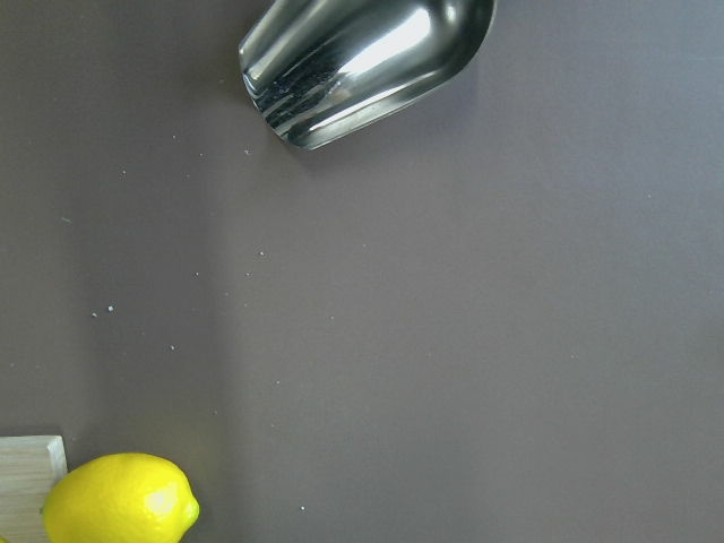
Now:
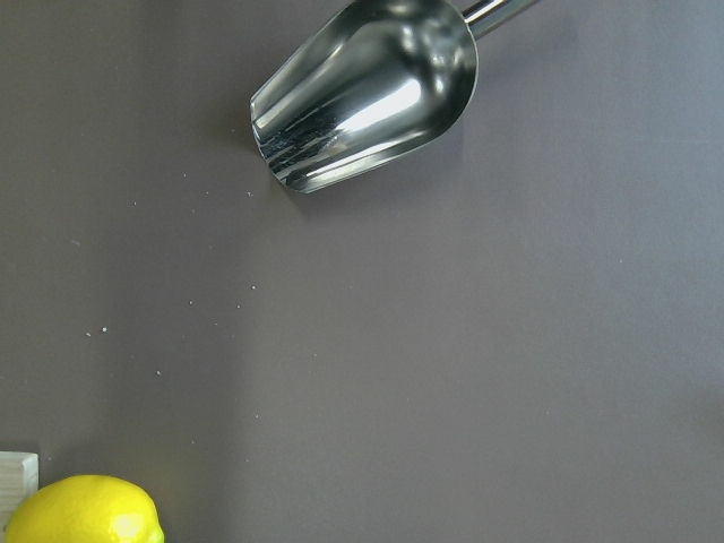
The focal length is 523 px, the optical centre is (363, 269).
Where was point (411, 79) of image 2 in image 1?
[418, 8]
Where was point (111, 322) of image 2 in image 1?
[116, 301]
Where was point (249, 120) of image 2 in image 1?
[239, 69]
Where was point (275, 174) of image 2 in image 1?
[274, 129]
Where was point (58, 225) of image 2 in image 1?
[44, 202]
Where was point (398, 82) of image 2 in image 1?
[404, 12]
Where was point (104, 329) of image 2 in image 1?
[110, 308]
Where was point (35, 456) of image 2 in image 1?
[59, 438]
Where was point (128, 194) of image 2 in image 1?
[115, 161]
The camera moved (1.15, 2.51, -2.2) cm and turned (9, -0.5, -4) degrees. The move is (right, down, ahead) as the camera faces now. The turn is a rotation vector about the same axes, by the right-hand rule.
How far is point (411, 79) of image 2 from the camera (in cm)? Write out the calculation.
In image 1: (418, 8)
Lens distortion: small
With the camera's turn undone = (418, 8) rotated by (-9, 0.5, 4) degrees = (433, 108)
Parallax in y = 108 - 79 = 29 px
Pixels from centre = 108 - 269 = -161 px
Depth = (focal length * move down - pixels from centre * move ahead) / parallax = (523 * 2.51 - (-161) * (-2.2)) / 29 = (1312.73 - 354.2) / 29 = 958.53 / 29 = 33.1 cm
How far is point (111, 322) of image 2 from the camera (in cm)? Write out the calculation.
In image 1: (116, 301)
Lens distortion: small
With the camera's turn undone = (116, 301) rotated by (-9, 0.5, 4) degrees = (112, 367)
Parallax in y = 367 - 322 = 45 px
Pixels from centre = 367 - 269 = 98 px
Depth = (focal length * move down - pixels from centre * move ahead) / parallax = (523 * 2.51 - 98 * (-2.2)) / 45 = (1312.73 - (-215.6)) / 45 = 1528.33 / 45 = 34.0 cm
